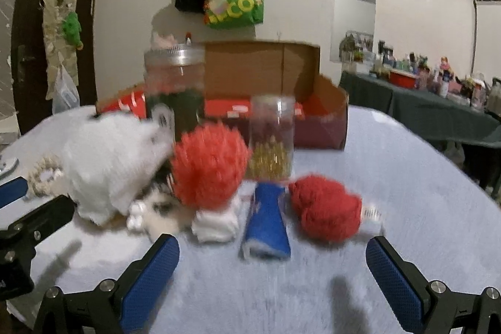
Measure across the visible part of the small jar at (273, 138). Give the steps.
Real size ≈ 4.1 cm
Edges: (249, 137), (293, 140)
Size in the image = √((293 − 249)² + (140 − 137)²) = 44 px
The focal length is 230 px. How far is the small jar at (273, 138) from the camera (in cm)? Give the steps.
Depth = focal length × real size ÷ size in the image = 230 × 4.1 ÷ 44 = 21.4 cm
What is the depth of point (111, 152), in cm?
12.8
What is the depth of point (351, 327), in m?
0.100
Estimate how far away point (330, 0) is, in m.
1.109
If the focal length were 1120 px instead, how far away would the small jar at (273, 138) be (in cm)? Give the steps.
Depth = focal length × real size ÷ size in the image = 1120 × 4.1 ÷ 44 = 104.4 cm
